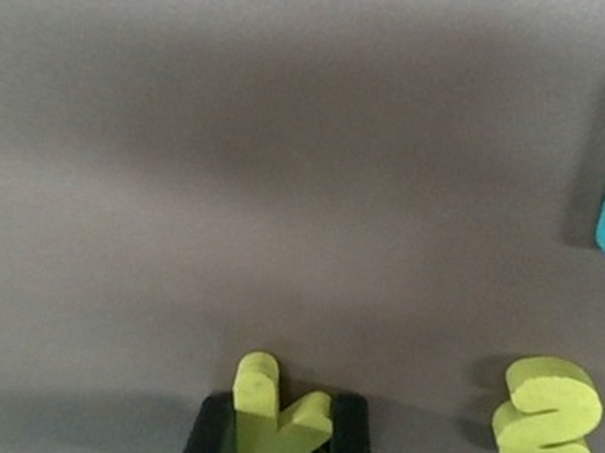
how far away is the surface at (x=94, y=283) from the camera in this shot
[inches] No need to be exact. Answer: Approx. 6 inches
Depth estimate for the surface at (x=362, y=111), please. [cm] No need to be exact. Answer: Approx. 14 centimetres
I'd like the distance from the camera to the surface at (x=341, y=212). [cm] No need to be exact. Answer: Approx. 14 centimetres
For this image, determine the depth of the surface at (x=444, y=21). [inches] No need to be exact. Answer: Approx. 5 inches
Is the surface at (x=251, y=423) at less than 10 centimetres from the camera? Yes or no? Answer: No
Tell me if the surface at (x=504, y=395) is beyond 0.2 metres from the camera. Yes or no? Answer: No
